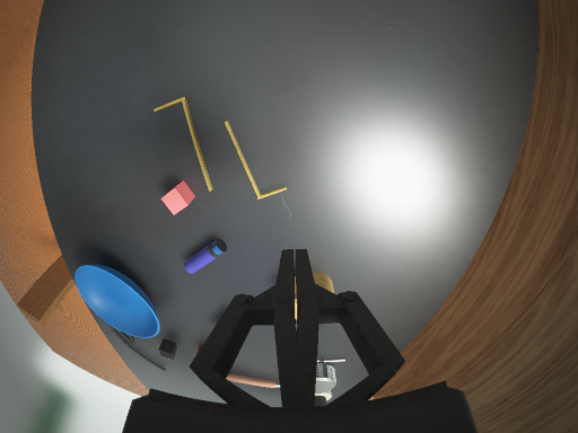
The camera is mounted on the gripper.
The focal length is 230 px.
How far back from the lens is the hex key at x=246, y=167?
approximately 17.8 centimeters
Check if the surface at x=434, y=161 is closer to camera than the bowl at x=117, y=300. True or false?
true
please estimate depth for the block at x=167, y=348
approximately 29.5 centimeters
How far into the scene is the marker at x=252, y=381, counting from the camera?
approximately 35.3 centimeters
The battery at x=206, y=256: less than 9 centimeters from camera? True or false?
false
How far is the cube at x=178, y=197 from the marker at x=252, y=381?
approximately 36.8 centimeters
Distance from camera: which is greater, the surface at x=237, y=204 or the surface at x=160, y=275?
the surface at x=160, y=275
